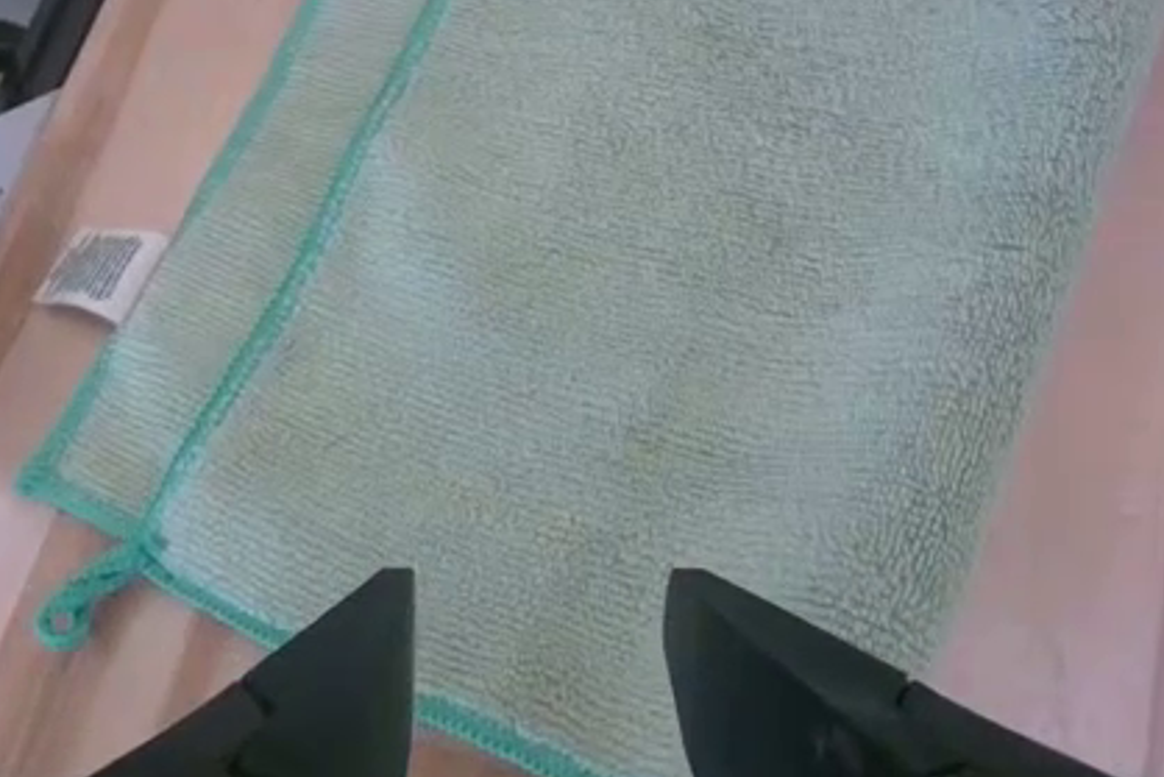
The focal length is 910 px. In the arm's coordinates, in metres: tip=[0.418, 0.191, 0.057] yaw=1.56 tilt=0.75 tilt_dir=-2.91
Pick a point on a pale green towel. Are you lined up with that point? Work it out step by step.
Pale green towel: at (591, 324)
Where the gripper would land if it went straight down: (589, 667)
Gap right in the picture ≈ 0.003 m
Gap up in the picture ≈ 0.072 m
Picture right, in the arm's axes = (cos(yaw), sin(yaw)) = (cos(1.56), sin(1.56)) = (0.011, 1.000)
Picture up, in the arm's axes = (-sin(yaw), cos(yaw)) = (-1.000, 0.011)
Move = gap right * picture right + gap up * picture up = 0.003 * (0.011, 1.000) + 0.072 * (-1.000, 0.011) = (-0.072, 0.004) m
Target = tip + move = (0.418, 0.191) + (-0.072, 0.004) = (0.346, 0.195) m
Length of the move = sqrt((-0.072)^2 + 0.004^2) = 0.072 m
Lined up (within 0.02 m)? 0.072 >= 0.02, so no
